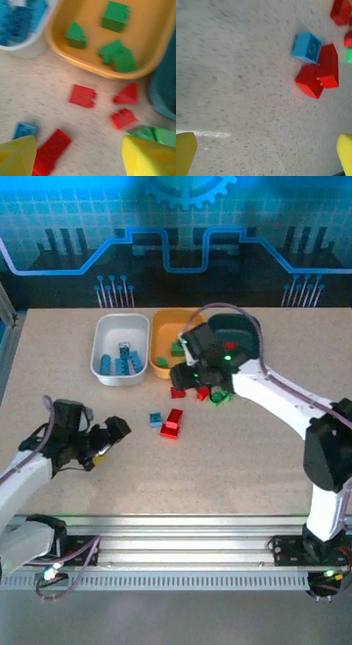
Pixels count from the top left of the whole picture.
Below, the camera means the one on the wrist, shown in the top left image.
I need to move sideways to line up with the teal tray @ (167,88), and the move is 14.7 cm to the right.
Seen from the camera, the orange tray @ (149,40) lies at a depth of 24.1 cm.
The gripper is lined up with the orange tray @ (149,40) once it moves 12.1 cm to the right and 3.9 cm up.
Moving straight along its axis, the tool tip reaches the level of the teal tray @ (167,88) after 14.2 cm.
